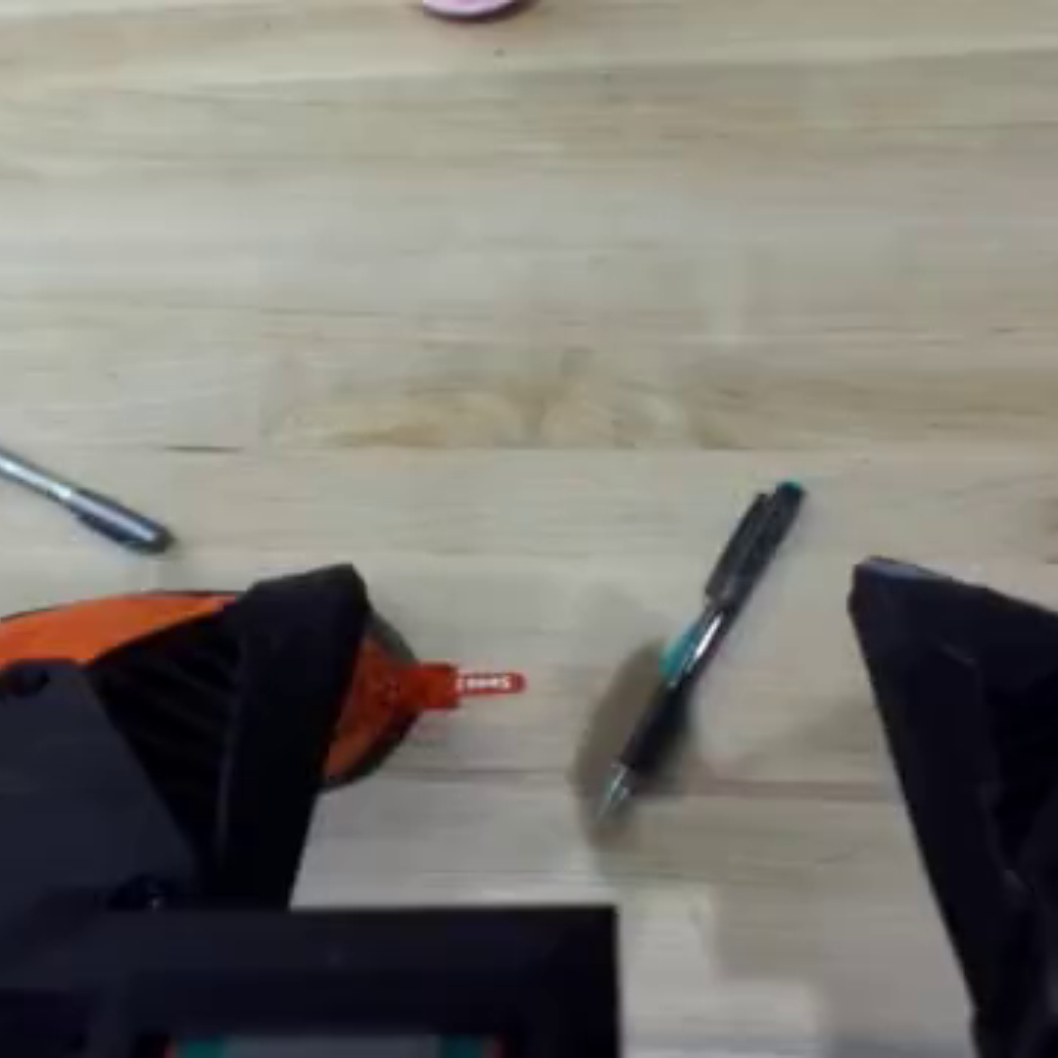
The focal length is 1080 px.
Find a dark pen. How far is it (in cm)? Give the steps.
Position in the image: (768, 518)
Edge pixels: (608, 817), (786, 482)
Size in the image = sqrt((786 - 608)^2 + (817 - 482)^2) = 379 px
Real size: about 14.5 cm
Distance = focal length * real size / size in the image = 1080 * 14.5 / 379 = 41.3 cm
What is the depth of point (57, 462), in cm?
47.4
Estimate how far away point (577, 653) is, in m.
0.42
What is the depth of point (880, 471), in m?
0.42
